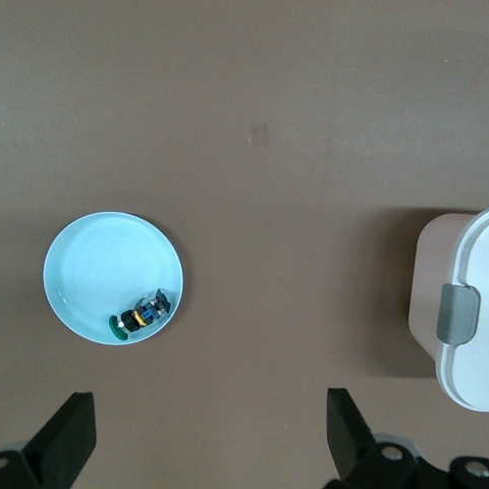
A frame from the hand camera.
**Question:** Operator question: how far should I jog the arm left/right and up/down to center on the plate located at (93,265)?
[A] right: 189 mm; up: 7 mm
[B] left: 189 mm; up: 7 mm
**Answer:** [B]

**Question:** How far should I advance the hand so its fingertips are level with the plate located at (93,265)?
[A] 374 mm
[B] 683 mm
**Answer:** [A]

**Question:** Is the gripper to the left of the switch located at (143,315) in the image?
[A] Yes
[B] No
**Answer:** [B]

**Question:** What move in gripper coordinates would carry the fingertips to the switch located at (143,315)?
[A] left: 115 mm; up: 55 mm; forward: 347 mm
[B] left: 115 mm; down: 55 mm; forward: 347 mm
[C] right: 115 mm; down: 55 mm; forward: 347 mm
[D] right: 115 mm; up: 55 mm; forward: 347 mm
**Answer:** [B]

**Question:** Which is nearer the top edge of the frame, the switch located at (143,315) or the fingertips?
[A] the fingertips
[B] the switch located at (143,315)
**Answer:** [B]

